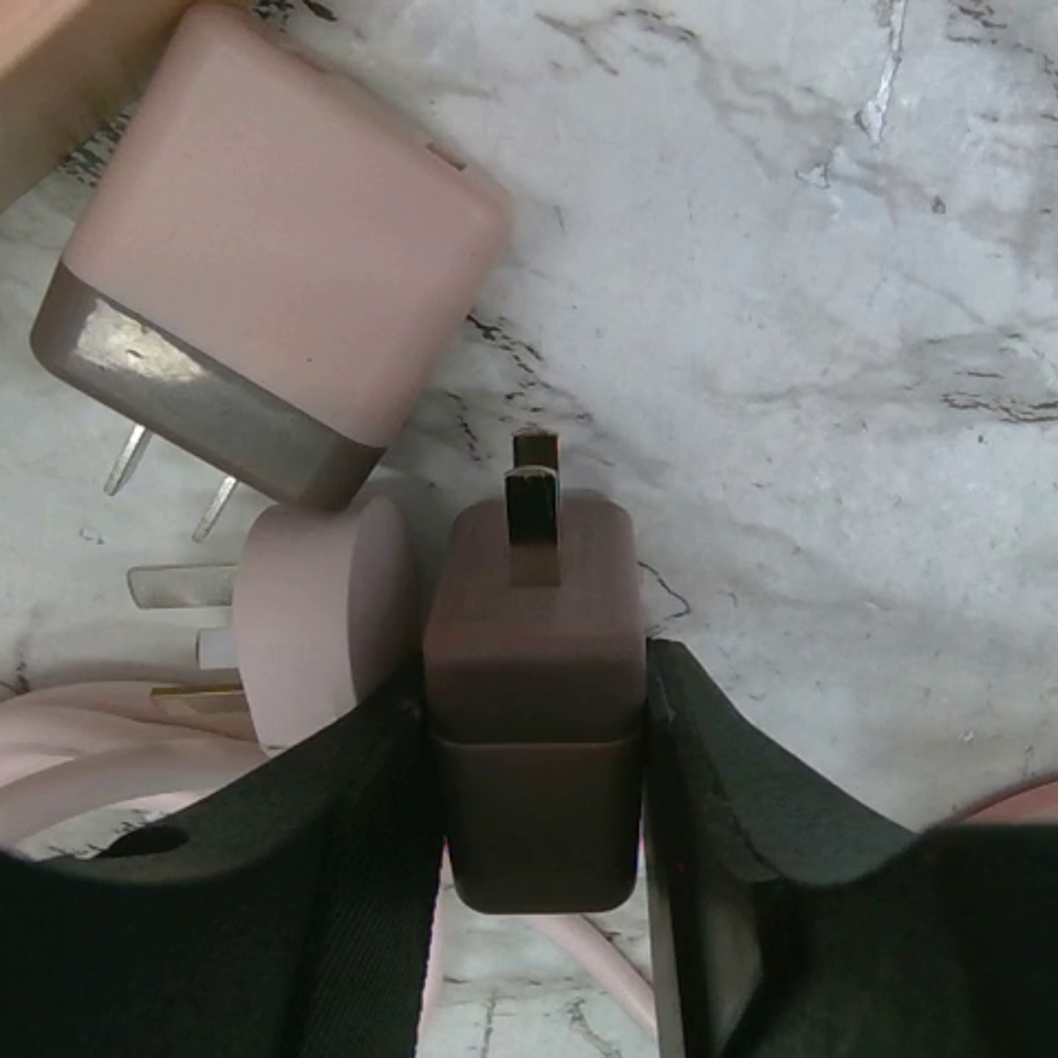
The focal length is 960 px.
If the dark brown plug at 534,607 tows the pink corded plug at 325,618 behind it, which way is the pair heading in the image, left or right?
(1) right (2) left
1
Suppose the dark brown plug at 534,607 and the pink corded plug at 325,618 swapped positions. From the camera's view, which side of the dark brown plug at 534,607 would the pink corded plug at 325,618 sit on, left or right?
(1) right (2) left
1
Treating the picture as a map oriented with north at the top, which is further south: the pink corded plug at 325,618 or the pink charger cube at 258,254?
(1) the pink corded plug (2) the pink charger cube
1
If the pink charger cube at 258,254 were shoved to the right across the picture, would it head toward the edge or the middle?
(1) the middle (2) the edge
1
